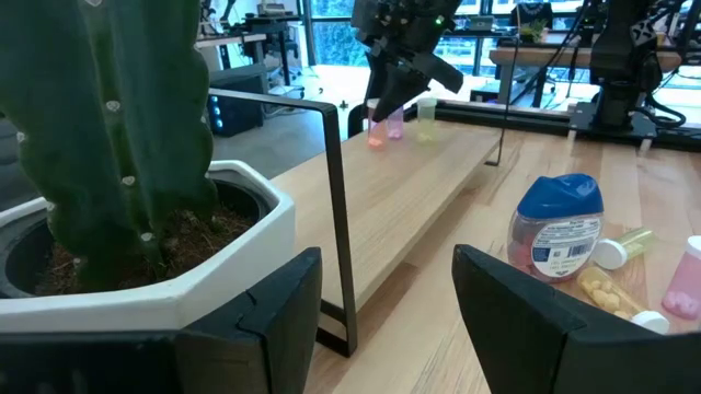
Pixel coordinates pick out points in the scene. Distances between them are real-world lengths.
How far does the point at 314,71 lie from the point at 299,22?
0.602 m

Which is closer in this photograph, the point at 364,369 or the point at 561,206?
the point at 364,369

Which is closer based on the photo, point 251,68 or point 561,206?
point 561,206

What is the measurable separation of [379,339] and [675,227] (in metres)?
0.355

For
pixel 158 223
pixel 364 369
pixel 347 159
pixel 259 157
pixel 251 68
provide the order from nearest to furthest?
pixel 158 223
pixel 364 369
pixel 347 159
pixel 259 157
pixel 251 68

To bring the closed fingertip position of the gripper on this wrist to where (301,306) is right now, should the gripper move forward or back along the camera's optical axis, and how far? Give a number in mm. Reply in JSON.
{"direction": "back", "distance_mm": 29}

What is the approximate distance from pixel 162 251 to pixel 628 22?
0.685 meters

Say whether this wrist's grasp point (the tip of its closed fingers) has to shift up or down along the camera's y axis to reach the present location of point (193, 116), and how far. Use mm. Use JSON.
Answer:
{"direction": "up", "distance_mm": 55}

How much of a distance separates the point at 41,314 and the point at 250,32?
157.23 inches

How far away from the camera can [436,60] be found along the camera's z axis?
37.2 centimetres

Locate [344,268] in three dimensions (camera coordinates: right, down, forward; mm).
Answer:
(-6, 43, 222)

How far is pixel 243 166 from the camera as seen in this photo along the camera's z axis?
0.711ft

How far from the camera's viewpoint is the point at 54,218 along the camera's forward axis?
0.448 ft

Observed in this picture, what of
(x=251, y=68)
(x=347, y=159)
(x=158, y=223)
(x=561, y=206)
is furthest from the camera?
(x=251, y=68)

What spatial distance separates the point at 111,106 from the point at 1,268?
9.0cm

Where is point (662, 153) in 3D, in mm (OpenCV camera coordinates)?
(490, -75, 558)

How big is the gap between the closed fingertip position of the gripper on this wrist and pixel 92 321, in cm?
9.8

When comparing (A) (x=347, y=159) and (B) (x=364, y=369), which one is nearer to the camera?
(B) (x=364, y=369)

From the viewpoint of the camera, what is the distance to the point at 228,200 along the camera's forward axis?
20.6cm

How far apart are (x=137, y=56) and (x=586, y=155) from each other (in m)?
0.629

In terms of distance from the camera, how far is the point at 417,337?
0.888 feet

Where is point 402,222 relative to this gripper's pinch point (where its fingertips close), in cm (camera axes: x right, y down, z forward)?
(3.5, 0.1, 21.9)

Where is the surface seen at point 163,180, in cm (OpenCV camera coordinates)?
(-8.2, -0.9, 15.2)

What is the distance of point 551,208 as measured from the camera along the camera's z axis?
0.919 ft

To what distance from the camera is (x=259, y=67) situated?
3.572 meters

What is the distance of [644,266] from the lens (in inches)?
12.93

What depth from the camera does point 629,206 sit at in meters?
0.424
